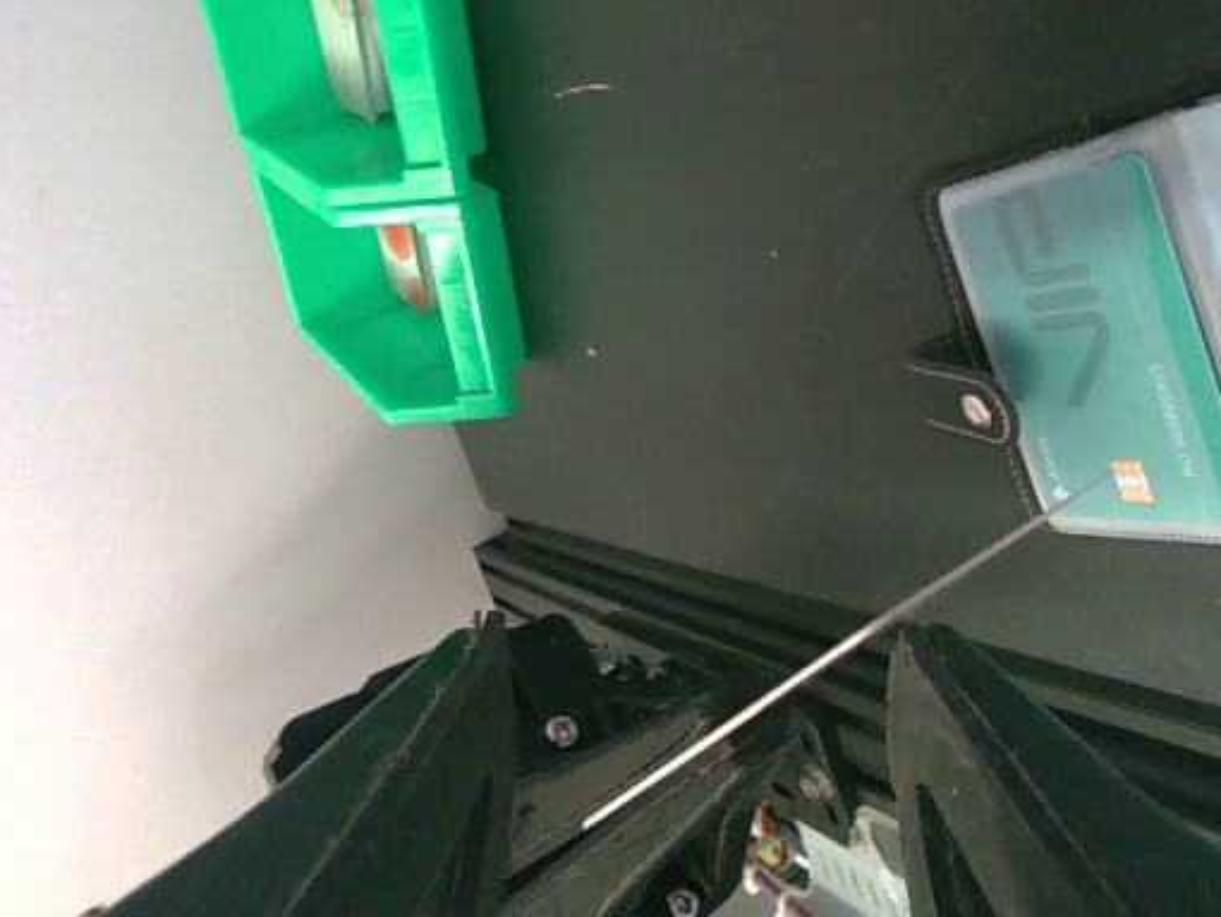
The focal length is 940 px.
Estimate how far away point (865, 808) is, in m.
0.394
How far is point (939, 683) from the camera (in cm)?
8.1
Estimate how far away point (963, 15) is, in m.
0.225
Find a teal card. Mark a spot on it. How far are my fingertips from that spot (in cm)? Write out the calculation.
Where the fingertips would meet: pixel (702, 671), depth ≈ 9.6 cm
Teal card: pixel (1112, 355), depth ≈ 21.6 cm
Ahead = object depth - fingertip depth = 21.6 - 9.6 = 12.0 cm
Right of the fingertips ≈ 9.8 cm
Down from the fingertips ≈ -3.1 cm
Straight-line distance = √(ahead² + right² + down²) = √(12.0² + 9.8² + (-3.1)²) = 15.8 cm
